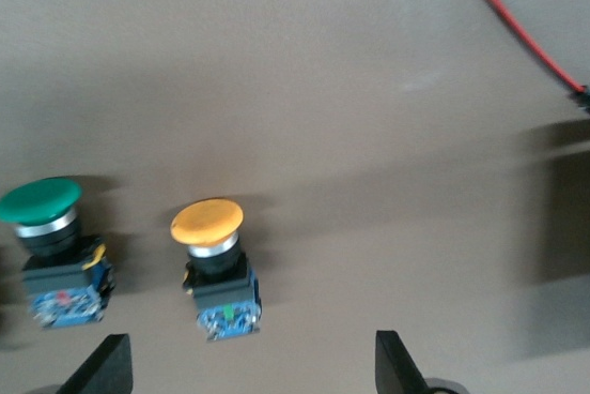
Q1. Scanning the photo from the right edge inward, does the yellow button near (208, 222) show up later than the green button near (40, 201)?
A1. no

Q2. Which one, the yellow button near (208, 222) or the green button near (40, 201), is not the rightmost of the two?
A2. the green button

